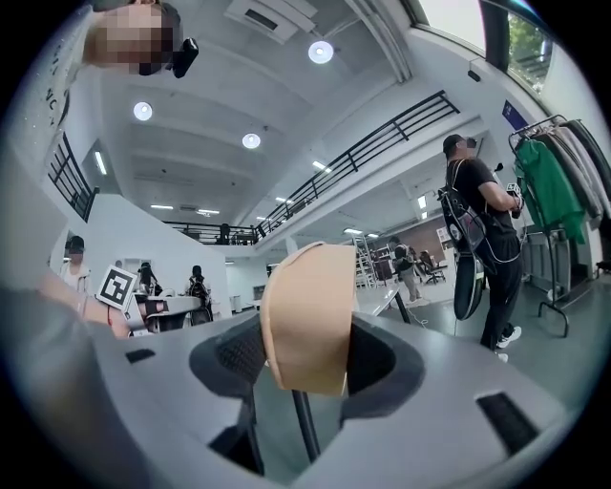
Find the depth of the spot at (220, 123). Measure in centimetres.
342 cm
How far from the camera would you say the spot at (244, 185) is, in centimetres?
635 cm
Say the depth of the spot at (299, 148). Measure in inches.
171 in
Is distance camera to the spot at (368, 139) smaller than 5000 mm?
Yes
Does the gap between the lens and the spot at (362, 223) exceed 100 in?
Yes
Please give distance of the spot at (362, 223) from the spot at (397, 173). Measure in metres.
2.93 m
